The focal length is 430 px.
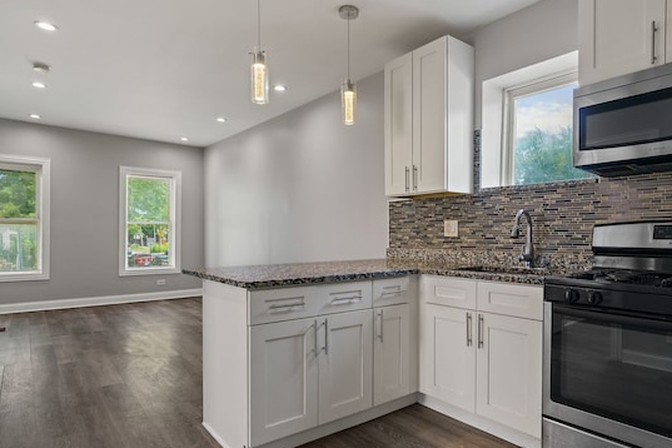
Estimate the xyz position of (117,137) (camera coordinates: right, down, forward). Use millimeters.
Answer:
(-3276, -1303, 6647)

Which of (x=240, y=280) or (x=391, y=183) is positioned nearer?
(x=240, y=280)

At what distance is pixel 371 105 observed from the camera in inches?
153

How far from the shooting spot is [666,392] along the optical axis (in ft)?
5.24

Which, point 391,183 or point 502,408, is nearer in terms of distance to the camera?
point 502,408

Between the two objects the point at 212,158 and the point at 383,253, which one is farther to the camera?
the point at 212,158

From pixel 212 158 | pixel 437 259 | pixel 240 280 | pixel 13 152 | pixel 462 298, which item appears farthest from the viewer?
pixel 212 158

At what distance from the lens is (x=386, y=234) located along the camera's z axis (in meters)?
3.67

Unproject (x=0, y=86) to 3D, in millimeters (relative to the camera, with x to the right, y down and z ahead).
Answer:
(-3367, -1377, 4513)

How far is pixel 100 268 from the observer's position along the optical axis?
6529 mm

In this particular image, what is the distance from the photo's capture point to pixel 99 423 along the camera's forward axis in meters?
2.54

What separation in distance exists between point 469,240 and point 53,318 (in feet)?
17.4

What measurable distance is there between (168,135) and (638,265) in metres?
6.22

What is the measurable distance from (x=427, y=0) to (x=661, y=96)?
4.69 feet

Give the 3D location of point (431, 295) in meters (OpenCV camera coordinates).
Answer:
(0.57, 0.43, 2.58)

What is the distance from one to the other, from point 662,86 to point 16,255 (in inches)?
282

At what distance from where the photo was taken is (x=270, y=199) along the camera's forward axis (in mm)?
5504

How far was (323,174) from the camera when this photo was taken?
454cm

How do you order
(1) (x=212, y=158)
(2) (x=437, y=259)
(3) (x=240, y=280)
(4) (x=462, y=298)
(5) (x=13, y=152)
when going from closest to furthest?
1. (3) (x=240, y=280)
2. (4) (x=462, y=298)
3. (2) (x=437, y=259)
4. (5) (x=13, y=152)
5. (1) (x=212, y=158)

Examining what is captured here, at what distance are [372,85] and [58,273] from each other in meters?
5.18

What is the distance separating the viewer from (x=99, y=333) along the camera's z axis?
187 inches

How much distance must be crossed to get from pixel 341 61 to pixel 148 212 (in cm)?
473

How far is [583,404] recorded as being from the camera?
1.83 m
